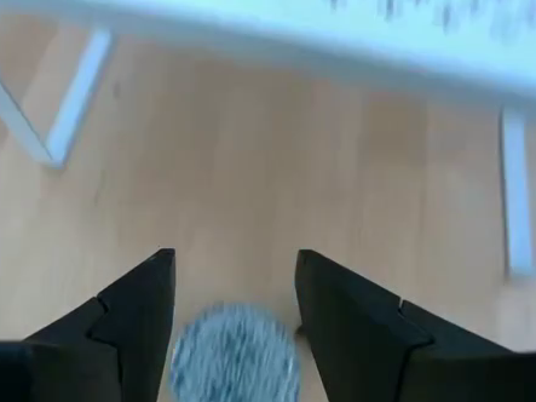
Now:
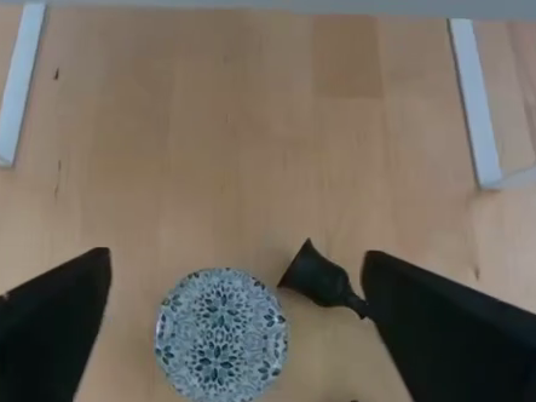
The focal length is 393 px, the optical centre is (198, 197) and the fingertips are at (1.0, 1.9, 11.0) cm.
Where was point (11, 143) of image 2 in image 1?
[63, 145]
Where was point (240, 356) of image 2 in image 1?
[250, 398]
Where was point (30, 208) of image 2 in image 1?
[69, 211]
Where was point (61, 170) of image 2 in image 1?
[103, 179]
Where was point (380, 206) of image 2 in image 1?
[408, 269]
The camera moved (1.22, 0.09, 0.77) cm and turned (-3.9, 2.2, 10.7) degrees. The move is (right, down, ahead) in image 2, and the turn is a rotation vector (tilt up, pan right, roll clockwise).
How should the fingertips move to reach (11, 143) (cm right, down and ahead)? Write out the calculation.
Same point in image 1: (63, 145)
Lens distortion: small
Corrected for the turn = (63, 145) rotated by (3.9, -2.2, -10.7) degrees = (35, 145)
Disparity in x = 35 - 11 = 24 px
Pixels from centre = 35 - 198 = -163 px
Depth = (focal length × move right - pixels from centre × move ahead) / disparity = (393 × 1.22 - (-163) × 0.77) / 24 = (479.46 - (-125.51)) / 24 = 604.97 / 24 = 25.2 cm
Right of the camera = (x - centre x) × depth / focal length = (11 - 198) × 25.2 / 393 = -12.0 cm
Down from the camera = (y - centre y) × depth / focal length = (143 - 197) × 25.2 / 393 = -3.5 cm
From the fingertips = (right, down, depth) - fingertips = (-12.0, -3.5, 25.2) - (1.0, 1.9, 11.0) = (-13.0, -5.4, 14.2) cm
Between the fingers? no
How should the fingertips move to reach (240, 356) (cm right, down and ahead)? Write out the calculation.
Same point in image 1: (250, 398)
Lens distortion: small
Corrected for the turn = (250, 398) rotated by (3.9, -2.2, -10.7) degrees = (266, 353)
Disparity in x = 266 - 240 = 26 px
Pixels from centre = 266 - 198 = 68 px
Depth = (focal length × move right - pixels from centre × move ahead) / disparity = (393 × 1.22 - 68 × 0.77) / 26 = (479.46 - 52.36) / 26 = 427.1 / 26 = 16.4 cm
Right of the camera = (x - centre x) × depth / focal length = (240 - 198) × 16.4 / 393 = 1.8 cm
Down from the camera = (y - centre y) × depth / focal length = (356 - 197) × 16.4 / 393 = 6.6 cm
From the fingertips = (right, down, depth) - fingertips = (1.8, 6.6, 16.4) - (1.0, 1.9, 11.0) = (0.8, 4.7, 5.4) cm
Between the fingers? no
